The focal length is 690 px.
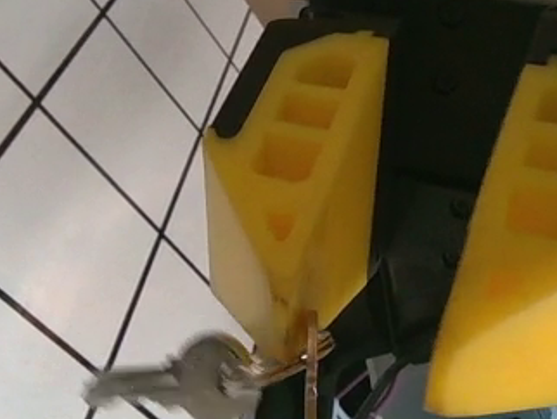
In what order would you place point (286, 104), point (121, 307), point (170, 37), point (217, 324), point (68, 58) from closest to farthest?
point (286, 104)
point (121, 307)
point (68, 58)
point (217, 324)
point (170, 37)

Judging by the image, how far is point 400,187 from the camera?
166 mm

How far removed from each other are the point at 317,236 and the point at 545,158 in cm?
4.0

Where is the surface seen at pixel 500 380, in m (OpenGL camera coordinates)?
(0.033, -0.025, -0.099)

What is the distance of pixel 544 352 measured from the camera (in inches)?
3.91

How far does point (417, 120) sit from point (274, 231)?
64 mm

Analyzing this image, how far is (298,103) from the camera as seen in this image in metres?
0.125

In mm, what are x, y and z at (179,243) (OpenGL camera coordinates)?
(-59, -20, -407)

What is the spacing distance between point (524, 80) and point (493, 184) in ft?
0.085

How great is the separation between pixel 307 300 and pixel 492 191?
1.31 inches

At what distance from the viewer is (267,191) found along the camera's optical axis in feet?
0.363

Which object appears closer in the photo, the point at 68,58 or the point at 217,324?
the point at 68,58

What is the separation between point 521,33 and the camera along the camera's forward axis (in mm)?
140

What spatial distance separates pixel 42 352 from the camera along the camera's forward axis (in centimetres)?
29.8

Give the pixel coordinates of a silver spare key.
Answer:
[177,380]

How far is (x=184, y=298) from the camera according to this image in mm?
394

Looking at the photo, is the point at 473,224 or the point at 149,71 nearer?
the point at 473,224

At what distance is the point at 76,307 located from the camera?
32.3cm
